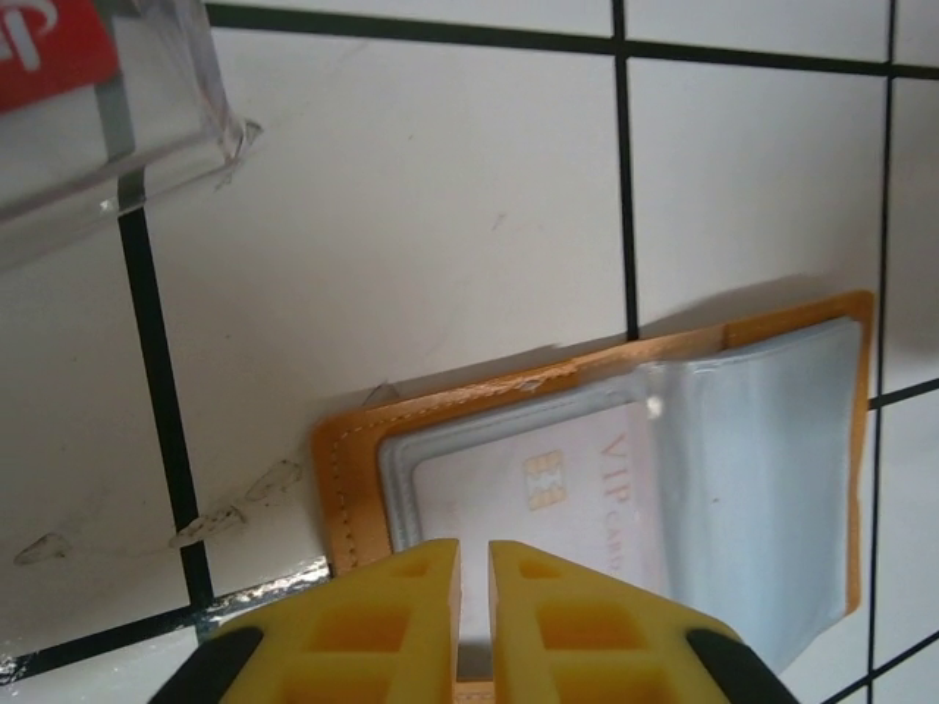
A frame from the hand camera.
fingertips to the holder located at (352, 506) along approach axis (cm)	1.7
lateral move to align with the holder located at (352, 506) (cm)	2.3 to the left
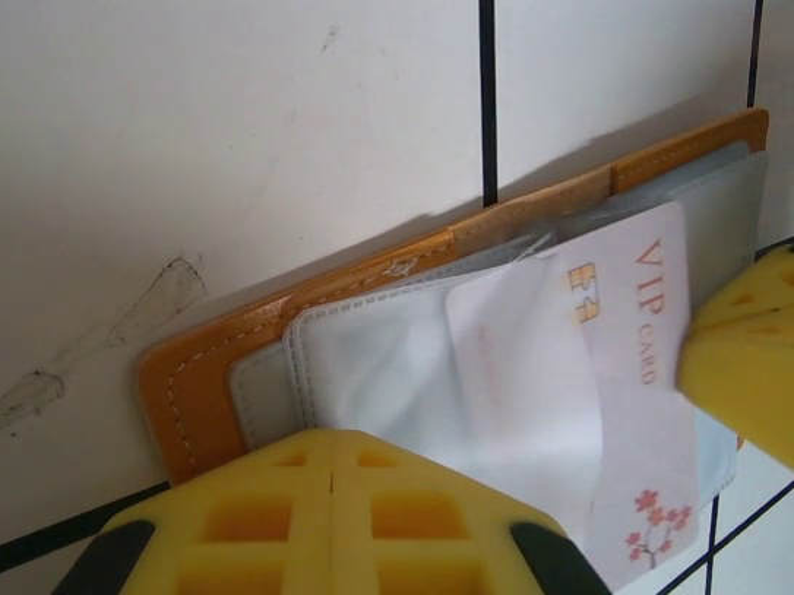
fingertips to the pale credit card marked VIP located at (641, 332) along approach axis (cm)	2.9
lateral move to align with the pale credit card marked VIP located at (641, 332) (cm)	6.3 to the right
